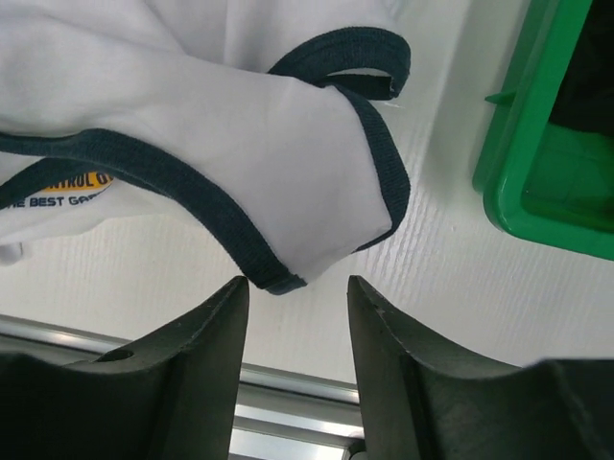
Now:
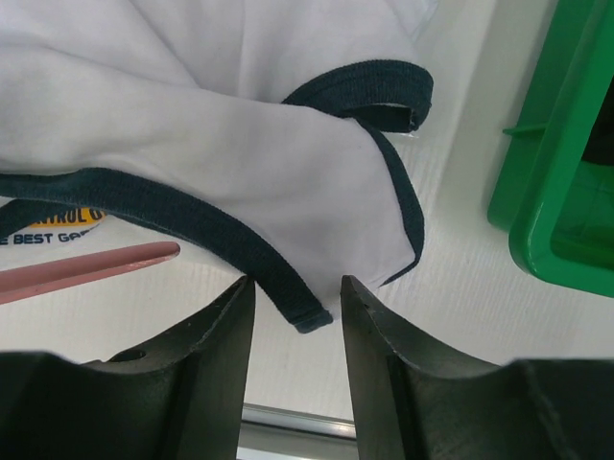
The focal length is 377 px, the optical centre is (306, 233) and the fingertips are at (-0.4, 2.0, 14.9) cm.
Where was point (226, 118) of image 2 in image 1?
[212, 84]
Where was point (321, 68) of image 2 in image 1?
[303, 37]
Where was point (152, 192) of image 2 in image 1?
[143, 151]
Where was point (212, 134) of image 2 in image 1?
[198, 97]
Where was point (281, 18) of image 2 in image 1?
out of view
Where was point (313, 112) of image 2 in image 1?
[295, 81]
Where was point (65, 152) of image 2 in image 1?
[69, 114]
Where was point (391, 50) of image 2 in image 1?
[367, 17]
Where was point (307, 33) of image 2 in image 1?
[289, 3]
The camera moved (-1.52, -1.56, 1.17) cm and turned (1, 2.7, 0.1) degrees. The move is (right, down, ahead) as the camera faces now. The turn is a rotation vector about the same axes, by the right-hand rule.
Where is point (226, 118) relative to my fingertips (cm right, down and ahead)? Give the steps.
Match in image 1: (212, 84)
Lens distortion: small
Without the rotation = (212, 84) rotated by (-1, -2.7, -0.1) degrees = (193, 90)
Parallax in x = 193 - 226 = -33 px
Pixels from centre = 193 - 306 = -113 px
Depth = (focal length * move right - pixels from centre * move ahead) / parallax = (377 * (-1.52) - (-113) * 1.17) / (-33) = (-573.04 - (-132.21)) / (-33) = -440.83 / (-33) = 13.4 cm
Right of the camera = (x - centre x) * depth / focal length = (226 - 306) * 13.4 / 377 = -2.8 cm
Down from the camera = (y - centre y) * depth / focal length = (118 - 233) * 13.4 / 377 = -4.1 cm
From the fingertips = (right, down, depth) - fingertips = (-2.8, -4.1, 13.4) - (-0.4, 2.0, 14.9) = (-2.4, -6.1, -1.5) cm
Between the fingers? no
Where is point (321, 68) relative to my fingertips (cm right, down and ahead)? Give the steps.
Match in image 1: (303, 37)
Lens distortion: small
Without the rotation = (303, 37) rotated by (-1, -2.7, -0.1) degrees = (285, 45)
Parallax in x = 285 - 321 = -36 px
Pixels from centre = 285 - 306 = -21 px
Depth = (focal length * move right - pixels from centre * move ahead) / parallax = (377 * (-1.52) - (-21) * 1.17) / (-36) = (-573.04 - (-24.57)) / (-36) = -548.47 / (-36) = 15.2 cm
Right of the camera = (x - centre x) * depth / focal length = (321 - 306) * 15.2 / 377 = 0.6 cm
Down from the camera = (y - centre y) * depth / focal length = (68 - 233) * 15.2 / 377 = -6.7 cm
From the fingertips = (right, down, depth) - fingertips = (0.6, -6.7, 15.2) - (-0.4, 2.0, 14.9) = (1.0, -8.7, 0.3) cm
Between the fingers? no
